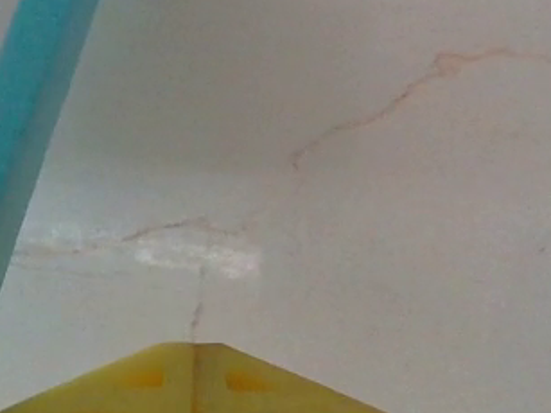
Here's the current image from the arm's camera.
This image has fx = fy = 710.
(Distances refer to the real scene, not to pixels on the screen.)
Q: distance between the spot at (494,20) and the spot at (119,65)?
60 millimeters
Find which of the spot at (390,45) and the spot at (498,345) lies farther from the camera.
The spot at (498,345)
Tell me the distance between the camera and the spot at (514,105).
120 millimeters
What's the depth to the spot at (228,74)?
113 millimeters
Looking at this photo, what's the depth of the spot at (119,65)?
111 millimeters
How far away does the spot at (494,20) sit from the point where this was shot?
113 millimeters
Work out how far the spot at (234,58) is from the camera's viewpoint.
112 millimeters
